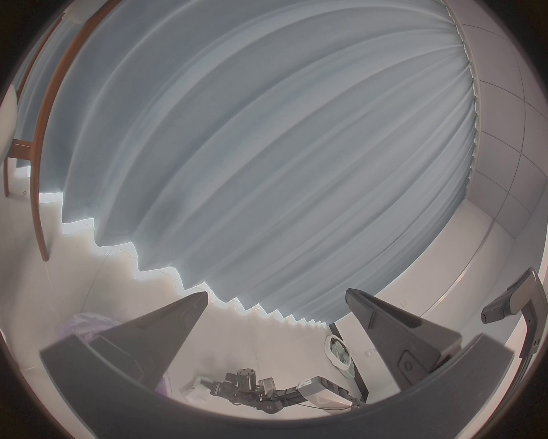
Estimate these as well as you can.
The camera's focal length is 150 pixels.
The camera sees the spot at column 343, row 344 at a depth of 51.9in.
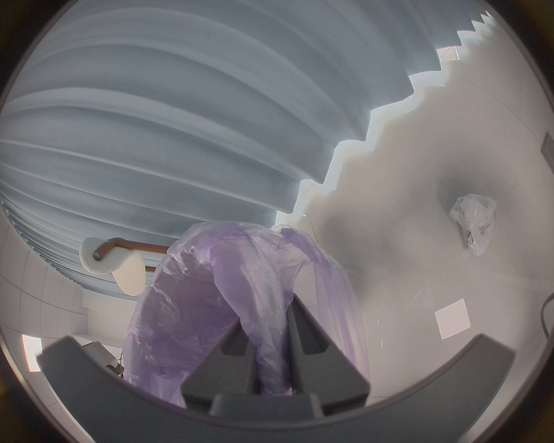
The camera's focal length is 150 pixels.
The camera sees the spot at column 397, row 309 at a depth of 10.6in.
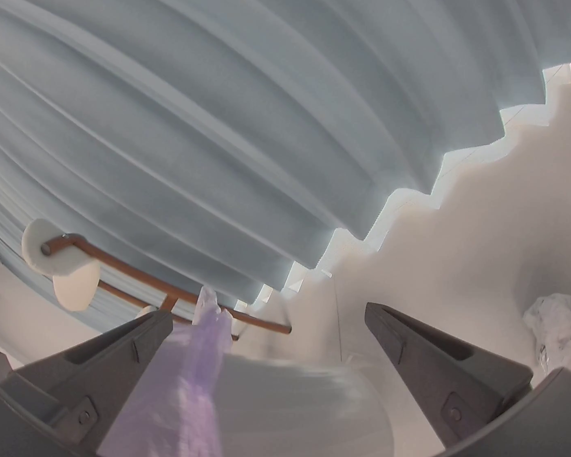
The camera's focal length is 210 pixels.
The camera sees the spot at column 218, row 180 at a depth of 19.6in.
